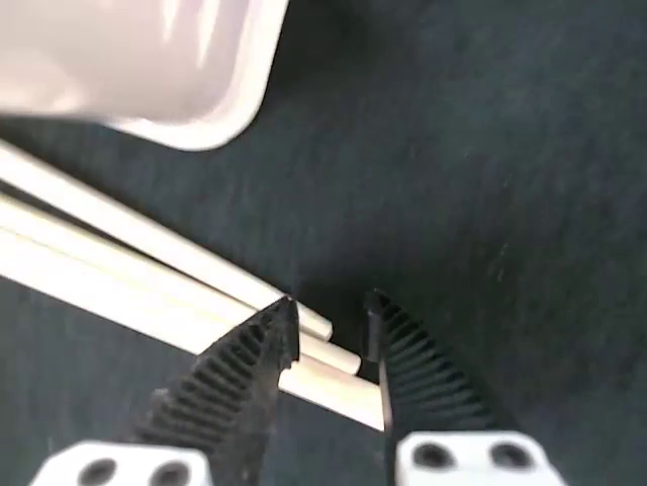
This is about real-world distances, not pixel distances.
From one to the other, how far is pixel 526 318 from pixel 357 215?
0.056 m

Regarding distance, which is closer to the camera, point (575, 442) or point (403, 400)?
point (403, 400)

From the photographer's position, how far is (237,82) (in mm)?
113

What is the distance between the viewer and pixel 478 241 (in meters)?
0.124

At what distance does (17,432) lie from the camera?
136 mm

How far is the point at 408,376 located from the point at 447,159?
0.057 metres

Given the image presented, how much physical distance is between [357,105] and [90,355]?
4.02 inches

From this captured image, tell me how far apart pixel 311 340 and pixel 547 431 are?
7.7 cm

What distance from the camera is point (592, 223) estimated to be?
0.123 metres

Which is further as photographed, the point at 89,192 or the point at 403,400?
the point at 89,192

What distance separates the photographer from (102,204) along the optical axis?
120mm

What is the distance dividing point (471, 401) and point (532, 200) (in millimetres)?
60

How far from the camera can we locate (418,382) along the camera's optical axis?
0.306 ft

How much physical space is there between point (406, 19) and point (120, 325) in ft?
0.365

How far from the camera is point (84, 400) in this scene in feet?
0.441

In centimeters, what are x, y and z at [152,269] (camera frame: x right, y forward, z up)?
(-4.5, 12.5, -0.9)

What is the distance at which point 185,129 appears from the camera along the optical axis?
117 mm

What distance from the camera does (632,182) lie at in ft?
0.397

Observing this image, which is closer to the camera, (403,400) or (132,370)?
(403,400)

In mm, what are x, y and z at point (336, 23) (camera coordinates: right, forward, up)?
(4, 112, 52)

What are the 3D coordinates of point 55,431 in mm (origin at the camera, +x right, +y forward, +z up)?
(-78, 136, -58)
